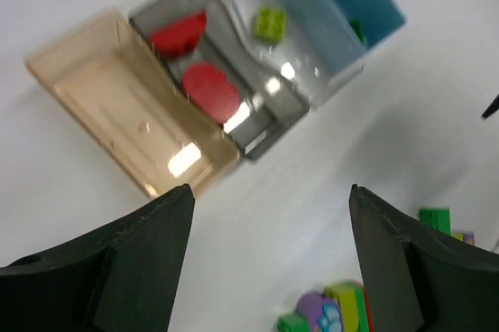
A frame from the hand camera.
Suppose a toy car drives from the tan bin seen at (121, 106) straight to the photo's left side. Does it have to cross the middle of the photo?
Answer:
no
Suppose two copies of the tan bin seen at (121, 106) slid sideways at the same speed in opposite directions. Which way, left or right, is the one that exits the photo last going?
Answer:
right
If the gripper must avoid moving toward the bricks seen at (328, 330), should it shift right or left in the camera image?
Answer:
left
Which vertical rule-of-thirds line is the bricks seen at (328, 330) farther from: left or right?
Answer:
left
